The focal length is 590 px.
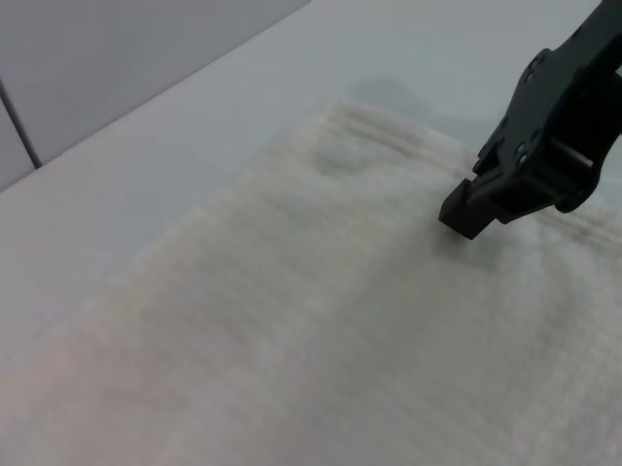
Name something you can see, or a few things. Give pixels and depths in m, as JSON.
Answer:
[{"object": "towel", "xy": [293, 321], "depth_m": 0.263}]

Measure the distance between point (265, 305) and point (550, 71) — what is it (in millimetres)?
152

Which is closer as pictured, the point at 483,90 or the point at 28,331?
the point at 28,331

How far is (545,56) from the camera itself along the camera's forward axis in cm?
24.0

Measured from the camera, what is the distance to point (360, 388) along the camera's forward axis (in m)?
0.240

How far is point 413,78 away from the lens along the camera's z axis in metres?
0.387

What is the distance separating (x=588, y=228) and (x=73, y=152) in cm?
28.7

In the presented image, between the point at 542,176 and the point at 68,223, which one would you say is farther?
the point at 68,223

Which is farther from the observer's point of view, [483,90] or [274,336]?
[483,90]

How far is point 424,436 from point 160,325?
0.122m

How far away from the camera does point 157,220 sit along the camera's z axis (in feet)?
1.024

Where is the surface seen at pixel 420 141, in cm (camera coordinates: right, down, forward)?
(6.7, -5.4, 34.1)

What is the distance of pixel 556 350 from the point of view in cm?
24.6

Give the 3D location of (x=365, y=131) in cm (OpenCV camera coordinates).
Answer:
(3.6, -6.2, 35.0)

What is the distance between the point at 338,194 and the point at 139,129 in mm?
138

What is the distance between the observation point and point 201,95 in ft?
1.273

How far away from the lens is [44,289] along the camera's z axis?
0.936 feet

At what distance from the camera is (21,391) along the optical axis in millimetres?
247
